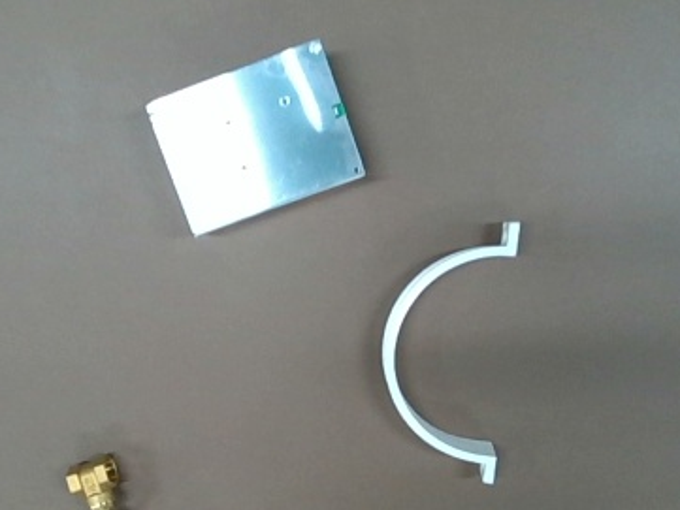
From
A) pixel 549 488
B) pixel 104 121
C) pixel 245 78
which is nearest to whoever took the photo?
pixel 245 78

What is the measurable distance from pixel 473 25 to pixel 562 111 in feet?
0.30

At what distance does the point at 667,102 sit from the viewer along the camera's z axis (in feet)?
1.83

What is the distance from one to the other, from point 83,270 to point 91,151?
9.2cm

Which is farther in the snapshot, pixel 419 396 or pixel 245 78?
pixel 419 396

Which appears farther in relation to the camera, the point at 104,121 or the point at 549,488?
the point at 549,488

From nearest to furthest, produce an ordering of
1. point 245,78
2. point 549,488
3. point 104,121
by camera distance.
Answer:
point 245,78, point 104,121, point 549,488

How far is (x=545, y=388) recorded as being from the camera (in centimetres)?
57.5

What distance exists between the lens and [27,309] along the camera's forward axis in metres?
0.56

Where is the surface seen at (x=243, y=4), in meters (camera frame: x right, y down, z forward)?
(-0.071, -0.182, 0.543)

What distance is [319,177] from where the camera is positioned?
1.699 feet

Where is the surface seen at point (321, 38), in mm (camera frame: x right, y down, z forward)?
(-15, -157, 546)

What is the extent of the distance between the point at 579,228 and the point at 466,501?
231 mm

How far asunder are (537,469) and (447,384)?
10.1 cm

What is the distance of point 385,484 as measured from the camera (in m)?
0.58

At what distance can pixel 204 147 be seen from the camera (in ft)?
1.69

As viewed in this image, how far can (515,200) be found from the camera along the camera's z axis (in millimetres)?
561

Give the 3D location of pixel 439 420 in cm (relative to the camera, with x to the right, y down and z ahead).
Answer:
(7.8, 13.1, 57.6)

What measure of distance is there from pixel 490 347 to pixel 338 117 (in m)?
0.21

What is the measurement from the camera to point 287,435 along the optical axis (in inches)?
22.62

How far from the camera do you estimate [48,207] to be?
55.2 cm

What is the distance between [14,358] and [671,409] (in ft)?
1.71

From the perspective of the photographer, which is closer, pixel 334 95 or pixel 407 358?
pixel 334 95
